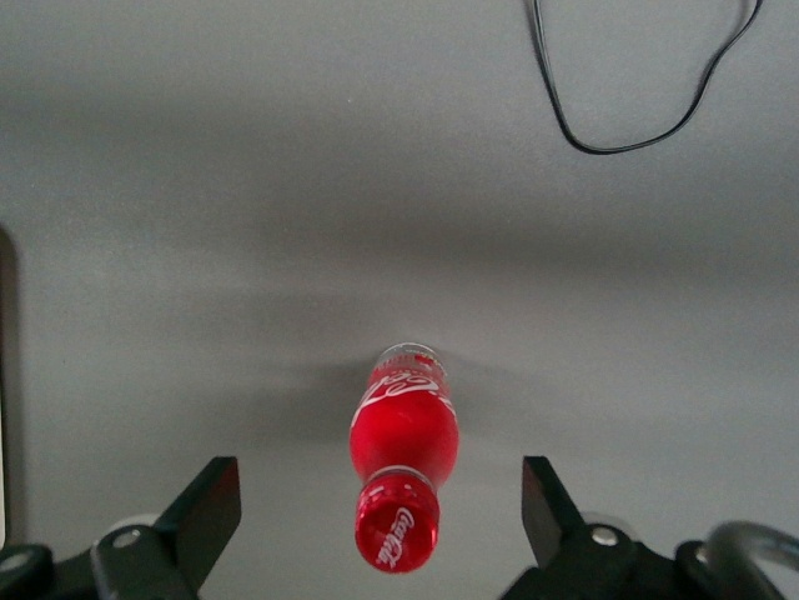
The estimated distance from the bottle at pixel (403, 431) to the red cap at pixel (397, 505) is 0.05 metres.
